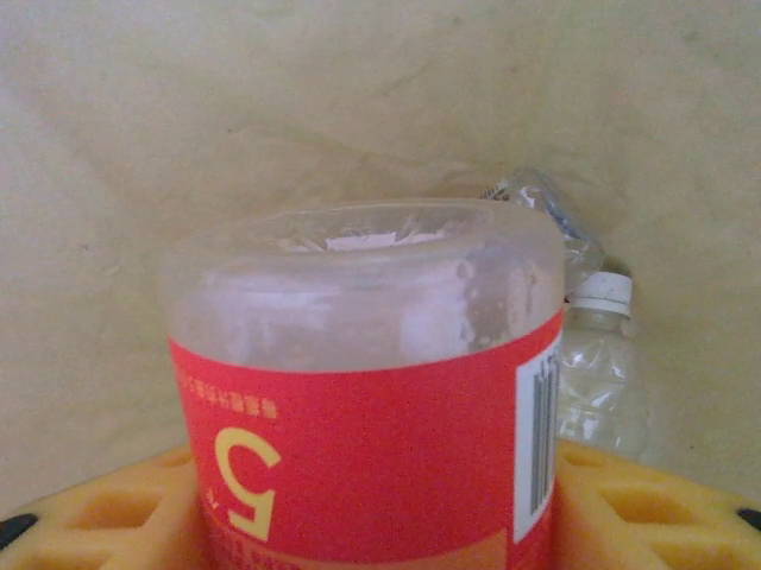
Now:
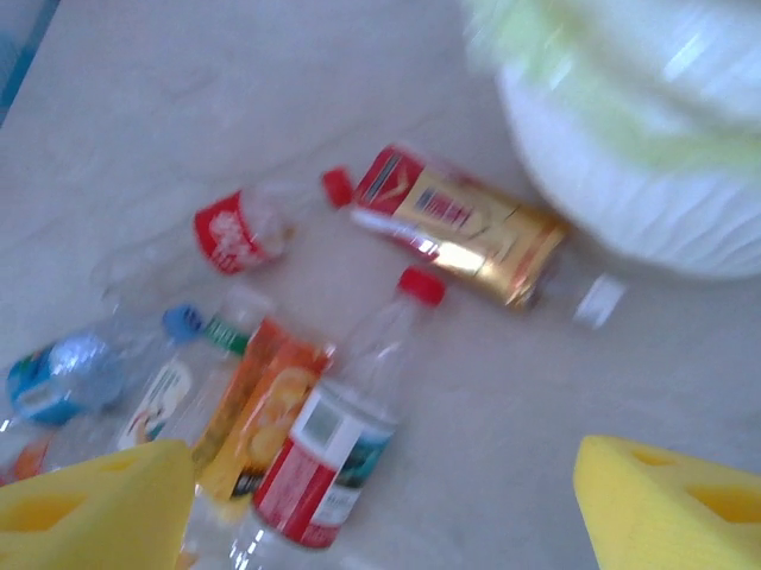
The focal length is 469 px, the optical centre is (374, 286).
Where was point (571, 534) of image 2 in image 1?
out of view
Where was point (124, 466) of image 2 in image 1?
on the gripper
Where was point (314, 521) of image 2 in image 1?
out of view
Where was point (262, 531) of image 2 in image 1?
out of view
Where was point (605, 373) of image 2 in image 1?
out of view
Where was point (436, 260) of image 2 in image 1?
out of view
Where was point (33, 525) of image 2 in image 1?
on the gripper
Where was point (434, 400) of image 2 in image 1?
out of view
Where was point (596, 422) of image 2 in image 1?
out of view
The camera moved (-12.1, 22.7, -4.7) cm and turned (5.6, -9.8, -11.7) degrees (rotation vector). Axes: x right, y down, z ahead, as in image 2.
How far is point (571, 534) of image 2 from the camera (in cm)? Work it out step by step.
In image 1: out of view, so can't triangulate
Depth by eye ~ 28.7 cm
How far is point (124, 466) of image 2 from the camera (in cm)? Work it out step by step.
In image 1: it moves with the camera, so can't triangulate
Depth by eye ~ 7.8 cm
